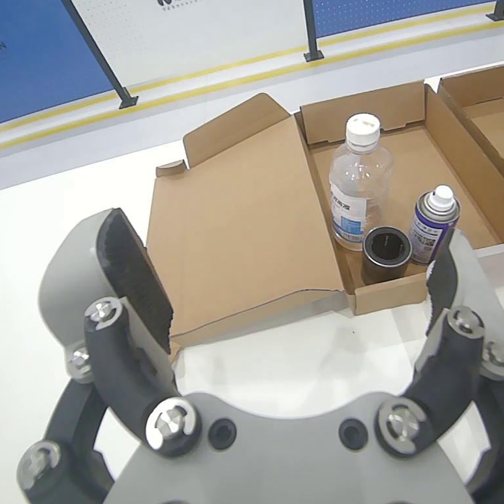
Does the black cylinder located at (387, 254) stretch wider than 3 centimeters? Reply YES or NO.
YES
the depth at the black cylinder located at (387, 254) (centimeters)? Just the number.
34.4
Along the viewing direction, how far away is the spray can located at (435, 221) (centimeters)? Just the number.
31.2
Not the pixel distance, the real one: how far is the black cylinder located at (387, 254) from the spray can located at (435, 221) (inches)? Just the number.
2.4
